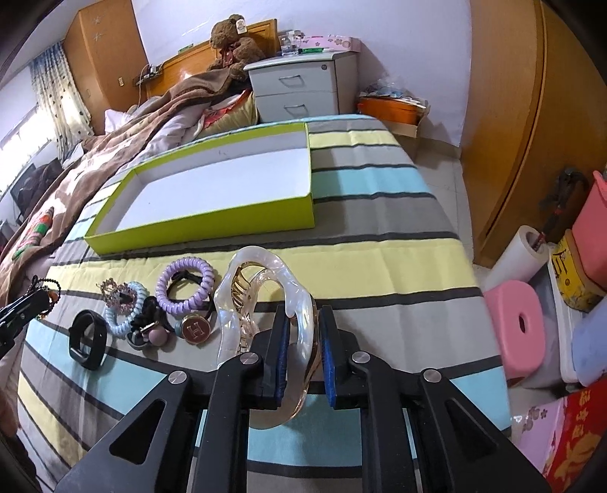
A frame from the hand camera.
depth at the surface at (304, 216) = 178 mm
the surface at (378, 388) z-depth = 61 mm
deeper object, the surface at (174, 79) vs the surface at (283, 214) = the surface at (174, 79)
